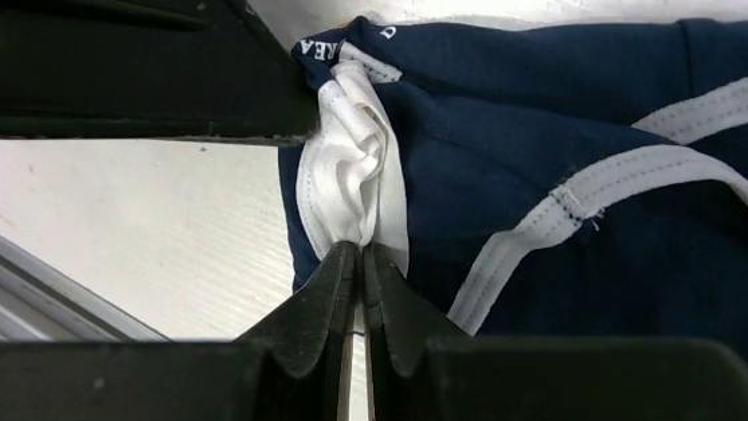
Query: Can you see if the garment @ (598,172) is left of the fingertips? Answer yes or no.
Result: no
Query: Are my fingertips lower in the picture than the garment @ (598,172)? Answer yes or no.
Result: yes
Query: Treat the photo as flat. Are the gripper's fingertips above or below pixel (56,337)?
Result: above
